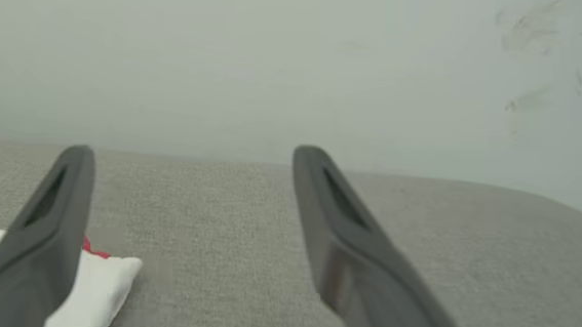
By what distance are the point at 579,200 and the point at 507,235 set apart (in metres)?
0.363

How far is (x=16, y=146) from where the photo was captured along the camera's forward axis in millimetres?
396

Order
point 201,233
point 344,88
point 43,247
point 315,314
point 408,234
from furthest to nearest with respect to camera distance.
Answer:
point 344,88, point 408,234, point 201,233, point 315,314, point 43,247

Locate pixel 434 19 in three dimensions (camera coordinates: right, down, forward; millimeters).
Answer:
(152, -157, 571)

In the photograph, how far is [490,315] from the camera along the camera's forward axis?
1.034ft

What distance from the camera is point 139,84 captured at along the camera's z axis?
0.562 m

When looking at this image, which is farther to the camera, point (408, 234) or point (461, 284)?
point (408, 234)

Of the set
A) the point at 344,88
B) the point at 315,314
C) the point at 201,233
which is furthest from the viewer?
the point at 344,88

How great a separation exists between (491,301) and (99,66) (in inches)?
17.55

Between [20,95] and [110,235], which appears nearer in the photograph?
[110,235]

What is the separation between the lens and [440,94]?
0.614 meters

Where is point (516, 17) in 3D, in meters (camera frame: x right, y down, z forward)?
(0.238, -0.158, 0.581)

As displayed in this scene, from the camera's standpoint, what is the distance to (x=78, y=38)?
1.728 ft

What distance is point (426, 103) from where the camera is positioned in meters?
0.617

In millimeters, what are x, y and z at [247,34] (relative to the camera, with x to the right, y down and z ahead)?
(-48, -145, 551)

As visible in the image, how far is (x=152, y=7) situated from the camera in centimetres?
52.3

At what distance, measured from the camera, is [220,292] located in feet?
0.915

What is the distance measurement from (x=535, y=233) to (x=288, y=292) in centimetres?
22.3

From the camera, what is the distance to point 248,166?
0.438 m

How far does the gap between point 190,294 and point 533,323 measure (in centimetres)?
19.6

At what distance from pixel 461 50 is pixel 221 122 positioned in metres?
0.279

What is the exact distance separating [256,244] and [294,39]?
0.306 m

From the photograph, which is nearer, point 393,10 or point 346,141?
point 393,10
